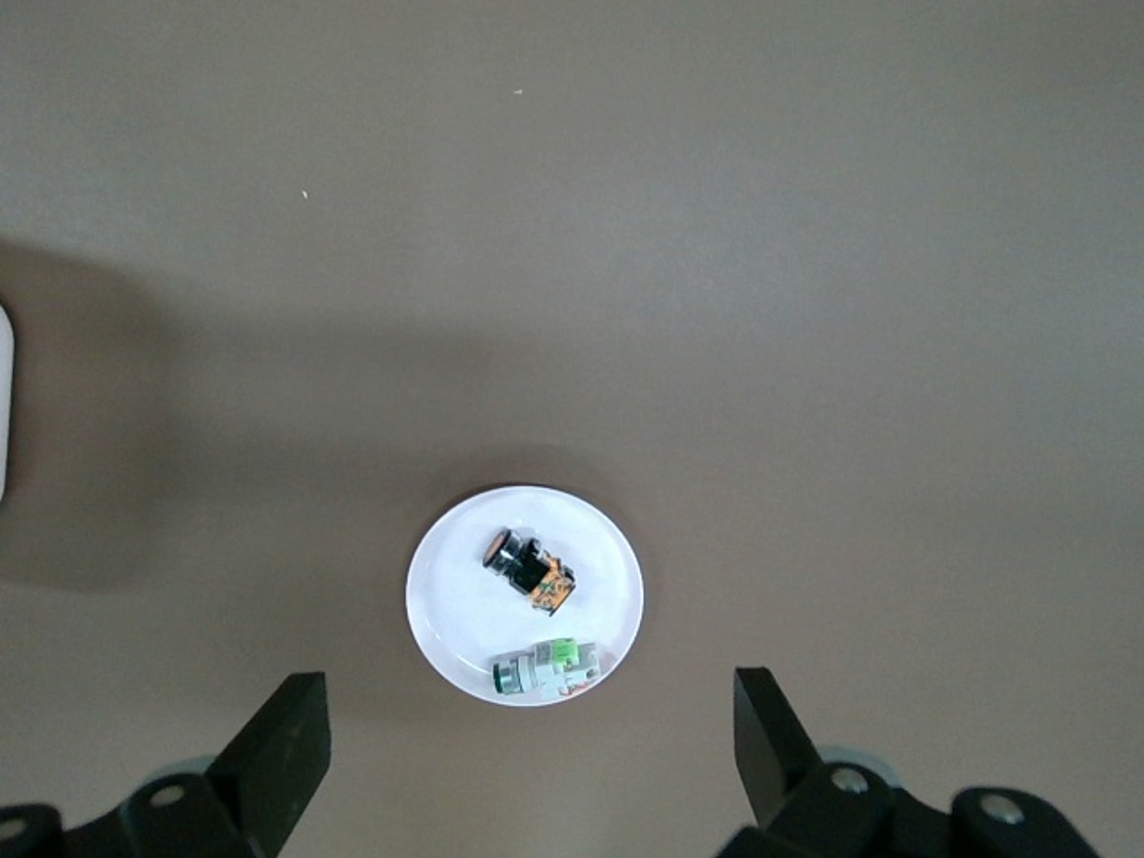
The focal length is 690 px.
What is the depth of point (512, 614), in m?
0.557
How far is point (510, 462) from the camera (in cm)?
53.3
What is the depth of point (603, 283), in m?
0.508
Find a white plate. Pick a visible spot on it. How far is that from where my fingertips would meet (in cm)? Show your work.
Where the fingertips would meet: pixel (530, 683), depth ≈ 16.4 cm
White plate: pixel (471, 617), depth ≈ 55.6 cm
Forward = object depth − fingertip depth = 55.6 − 16.4 = 39.2 cm
Right of the fingertips ≈ -7.4 cm
Down from the fingertips ≈ 9.0 cm
Total distance = √(forward² + right² + down²) = √(39.2² + (-7.4)² + 9.0²) = 40.9 cm
